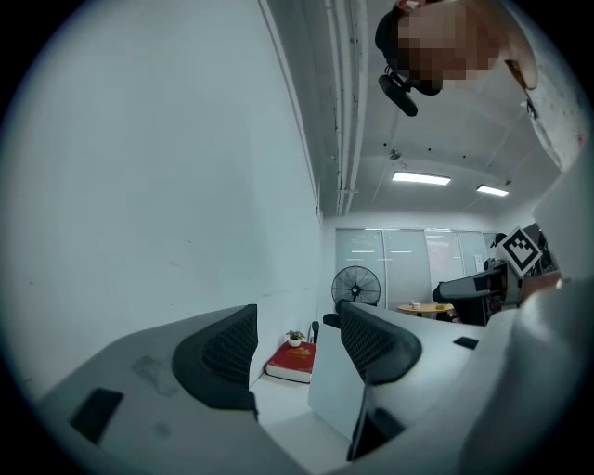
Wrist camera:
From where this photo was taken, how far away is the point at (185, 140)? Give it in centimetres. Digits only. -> 16.7
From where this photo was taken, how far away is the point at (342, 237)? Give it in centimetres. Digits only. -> 300.9
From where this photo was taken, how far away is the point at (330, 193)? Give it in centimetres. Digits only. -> 337.5
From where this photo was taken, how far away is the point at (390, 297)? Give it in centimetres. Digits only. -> 237.3
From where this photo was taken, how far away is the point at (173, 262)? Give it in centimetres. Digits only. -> 16.7
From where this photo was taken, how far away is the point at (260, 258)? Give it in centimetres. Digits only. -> 43.6
